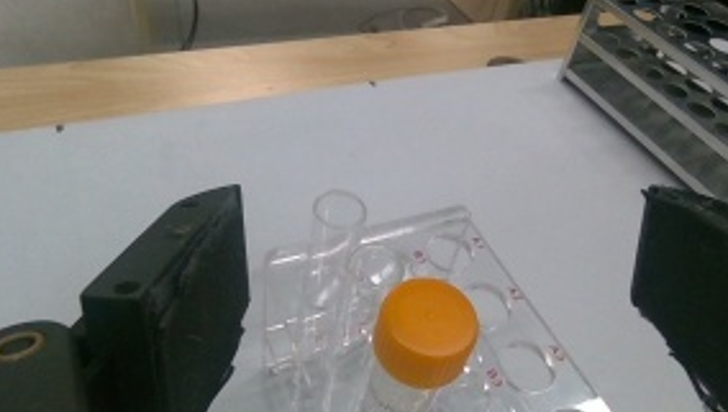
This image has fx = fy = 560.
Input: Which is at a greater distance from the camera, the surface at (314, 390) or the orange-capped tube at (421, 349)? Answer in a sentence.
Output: Between the surface at (314, 390) and the orange-capped tube at (421, 349), the object deeper in the scene is the surface at (314, 390).
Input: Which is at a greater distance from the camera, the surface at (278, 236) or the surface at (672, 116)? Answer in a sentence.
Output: Between the surface at (278, 236) and the surface at (672, 116), the object deeper in the scene is the surface at (672, 116).
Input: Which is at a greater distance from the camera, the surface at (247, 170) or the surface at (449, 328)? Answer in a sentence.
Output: Between the surface at (247, 170) and the surface at (449, 328), the object deeper in the scene is the surface at (247, 170).
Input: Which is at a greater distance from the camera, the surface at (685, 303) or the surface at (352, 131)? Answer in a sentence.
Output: Between the surface at (685, 303) and the surface at (352, 131), the object deeper in the scene is the surface at (352, 131).
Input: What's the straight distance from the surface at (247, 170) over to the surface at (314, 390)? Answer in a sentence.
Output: From the surface at (247, 170) to the surface at (314, 390) it is 7.2in.
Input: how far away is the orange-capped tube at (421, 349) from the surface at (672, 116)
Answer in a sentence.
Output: The distance from the surface at (672, 116) to the orange-capped tube at (421, 349) is 13.2in.
